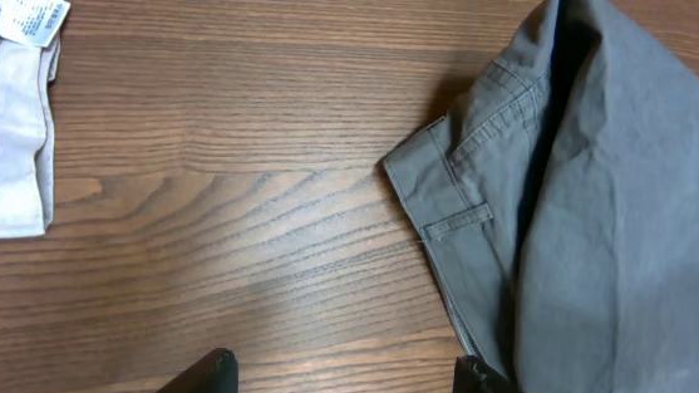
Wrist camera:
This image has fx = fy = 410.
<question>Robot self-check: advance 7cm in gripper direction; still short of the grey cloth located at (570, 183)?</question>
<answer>Yes.</answer>
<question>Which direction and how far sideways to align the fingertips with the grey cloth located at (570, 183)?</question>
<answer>Right 13.0cm.</answer>
